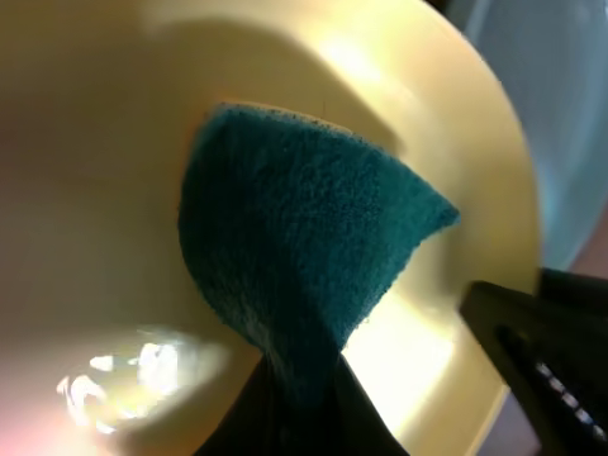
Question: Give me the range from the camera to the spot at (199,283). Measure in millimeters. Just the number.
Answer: 95

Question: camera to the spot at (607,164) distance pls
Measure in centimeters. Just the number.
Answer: 24.6

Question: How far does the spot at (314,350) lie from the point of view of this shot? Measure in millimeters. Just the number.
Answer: 77

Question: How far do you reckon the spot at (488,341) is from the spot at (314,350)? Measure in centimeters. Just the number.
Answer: 7.8

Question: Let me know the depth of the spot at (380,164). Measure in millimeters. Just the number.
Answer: 87

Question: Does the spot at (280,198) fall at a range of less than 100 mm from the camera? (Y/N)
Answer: Y

